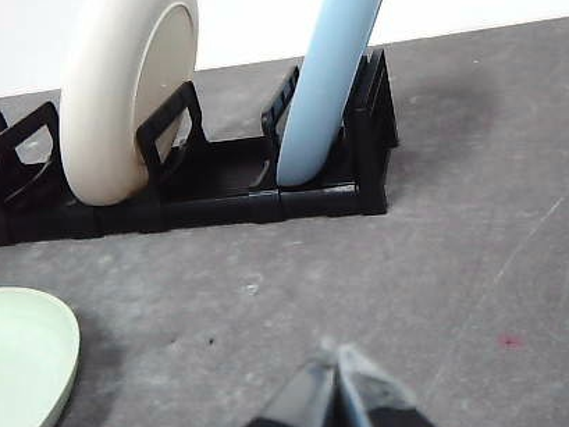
[request] Estimate depth: the surface at (x=41, y=413). Measure in metres. Round it.
[reply] 0.33
[request] distance from camera to the surface at (x=312, y=331) in metres? Round it.
[reply] 0.33
[request] How far away from the viewer does the surface at (x=374, y=180) sit in metres? Round it.
[reply] 0.41
[request] How far are the surface at (x=312, y=331) and the surface at (x=469, y=130) from each other in metres? Round it.
[reply] 0.25
[request] Figure out whether the surface at (x=469, y=130) or the surface at (x=347, y=258) is nearer the camera.
[reply] surface at (x=347, y=258)
